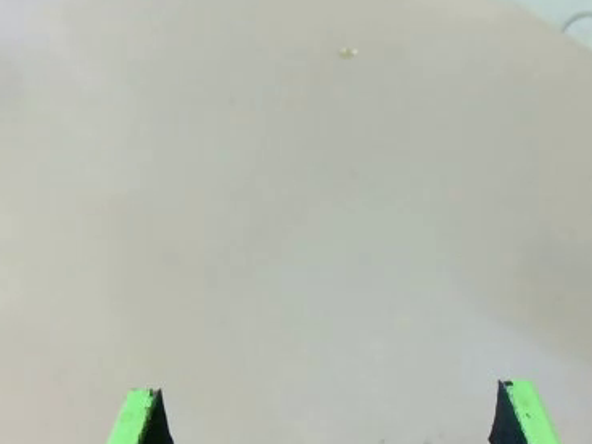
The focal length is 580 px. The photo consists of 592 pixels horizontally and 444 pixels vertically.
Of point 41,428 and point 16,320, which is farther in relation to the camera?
point 16,320

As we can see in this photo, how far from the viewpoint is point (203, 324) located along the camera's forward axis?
15.64 inches

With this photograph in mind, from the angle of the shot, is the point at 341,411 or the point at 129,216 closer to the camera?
the point at 341,411

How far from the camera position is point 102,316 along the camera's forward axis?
0.420 meters

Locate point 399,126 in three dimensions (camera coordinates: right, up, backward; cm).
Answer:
(7.7, 7.1, -42.7)

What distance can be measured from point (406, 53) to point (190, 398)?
31.0 centimetres

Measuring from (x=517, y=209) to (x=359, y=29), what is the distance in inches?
8.25

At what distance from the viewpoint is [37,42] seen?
59.8cm

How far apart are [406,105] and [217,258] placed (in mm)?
181

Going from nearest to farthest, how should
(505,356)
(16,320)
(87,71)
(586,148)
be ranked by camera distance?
(505,356)
(586,148)
(16,320)
(87,71)

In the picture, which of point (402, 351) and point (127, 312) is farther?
point (127, 312)

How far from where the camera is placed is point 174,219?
0.441m

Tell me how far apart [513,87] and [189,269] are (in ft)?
0.915

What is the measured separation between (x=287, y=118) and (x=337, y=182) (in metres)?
0.075

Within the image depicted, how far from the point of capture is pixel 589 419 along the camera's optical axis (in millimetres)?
305

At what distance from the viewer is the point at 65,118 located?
1.727 feet

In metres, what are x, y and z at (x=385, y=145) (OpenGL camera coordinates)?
(0.065, 0.056, -0.424)

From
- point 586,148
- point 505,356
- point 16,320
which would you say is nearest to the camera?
point 505,356

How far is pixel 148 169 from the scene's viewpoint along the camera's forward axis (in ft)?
1.541

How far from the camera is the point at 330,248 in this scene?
398 millimetres

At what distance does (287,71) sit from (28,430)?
0.354 m

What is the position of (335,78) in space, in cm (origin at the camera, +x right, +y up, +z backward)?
(3.1, 11.6, -46.2)

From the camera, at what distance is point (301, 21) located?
0.502 meters
